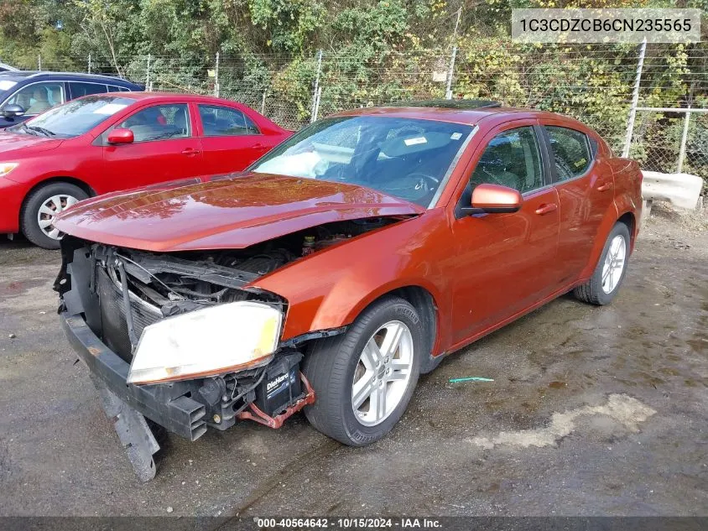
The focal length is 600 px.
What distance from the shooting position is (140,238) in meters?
2.51

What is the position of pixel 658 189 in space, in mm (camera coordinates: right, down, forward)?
(4361, -1095, 8589)

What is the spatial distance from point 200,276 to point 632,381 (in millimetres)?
2901

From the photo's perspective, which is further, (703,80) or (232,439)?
(703,80)

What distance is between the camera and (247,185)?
3482 mm

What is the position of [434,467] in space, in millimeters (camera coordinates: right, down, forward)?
(392, 978, 2897)

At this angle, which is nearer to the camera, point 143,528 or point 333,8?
point 143,528

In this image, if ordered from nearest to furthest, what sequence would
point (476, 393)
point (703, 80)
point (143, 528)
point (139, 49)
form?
point (143, 528) < point (476, 393) < point (703, 80) < point (139, 49)

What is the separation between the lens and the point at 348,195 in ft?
10.5

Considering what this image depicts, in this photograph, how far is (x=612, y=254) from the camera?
515 centimetres

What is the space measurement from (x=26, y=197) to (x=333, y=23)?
10.9 meters

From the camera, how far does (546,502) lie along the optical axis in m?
2.67

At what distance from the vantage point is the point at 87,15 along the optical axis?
22.3 metres

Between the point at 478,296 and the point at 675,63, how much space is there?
8929mm

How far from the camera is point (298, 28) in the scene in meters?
15.2

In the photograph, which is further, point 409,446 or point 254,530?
point 409,446

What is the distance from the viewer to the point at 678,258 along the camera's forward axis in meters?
7.08

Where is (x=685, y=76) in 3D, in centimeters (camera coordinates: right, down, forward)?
(591, -336, 1067)

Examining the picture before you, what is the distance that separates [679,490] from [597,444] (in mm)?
442

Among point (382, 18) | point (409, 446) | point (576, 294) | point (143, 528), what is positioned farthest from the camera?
point (382, 18)

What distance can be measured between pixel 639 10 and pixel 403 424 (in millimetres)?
10672

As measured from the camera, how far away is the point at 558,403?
3.58m

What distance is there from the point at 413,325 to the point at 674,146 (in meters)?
8.78
